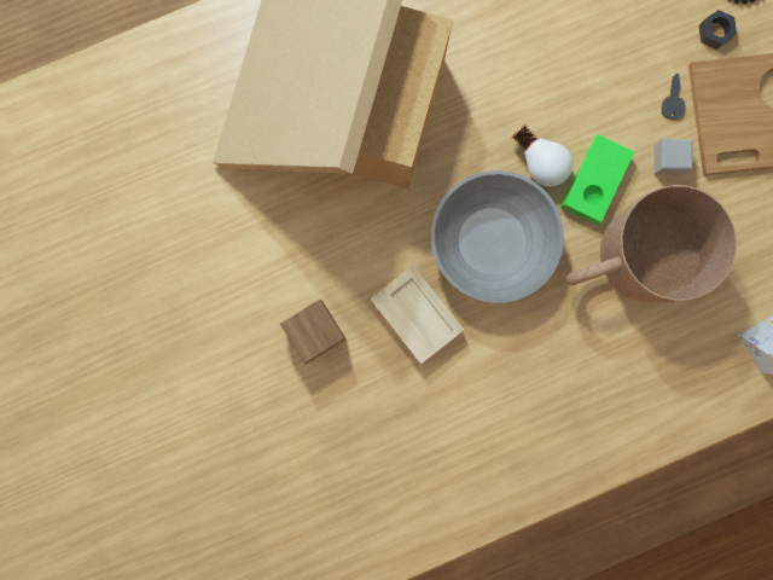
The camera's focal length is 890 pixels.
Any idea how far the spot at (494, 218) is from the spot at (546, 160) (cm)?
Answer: 6.5 centimetres.
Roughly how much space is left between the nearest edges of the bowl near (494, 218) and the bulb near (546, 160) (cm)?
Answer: 1.1 centimetres.
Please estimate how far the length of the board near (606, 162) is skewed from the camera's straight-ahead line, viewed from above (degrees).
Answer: 24 degrees.
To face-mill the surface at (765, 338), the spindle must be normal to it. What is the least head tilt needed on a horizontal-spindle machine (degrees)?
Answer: 27 degrees.
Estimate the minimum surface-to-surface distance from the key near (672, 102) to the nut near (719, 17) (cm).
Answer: 3.4 centimetres.
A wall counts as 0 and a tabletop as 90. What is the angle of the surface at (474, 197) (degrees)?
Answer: 40 degrees.
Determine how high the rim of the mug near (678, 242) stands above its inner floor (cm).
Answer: 7.0 centimetres.
